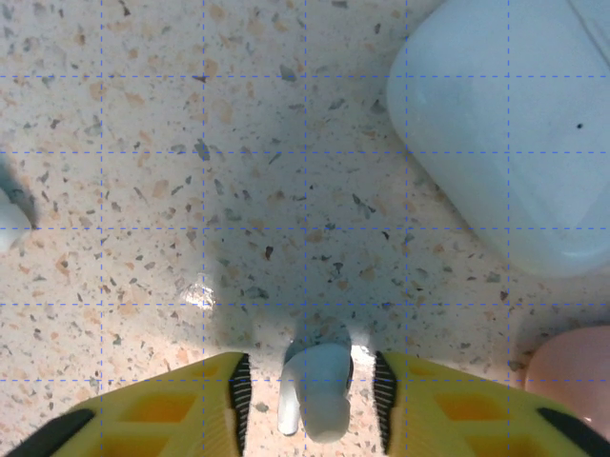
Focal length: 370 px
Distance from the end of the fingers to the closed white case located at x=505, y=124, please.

6.9 cm

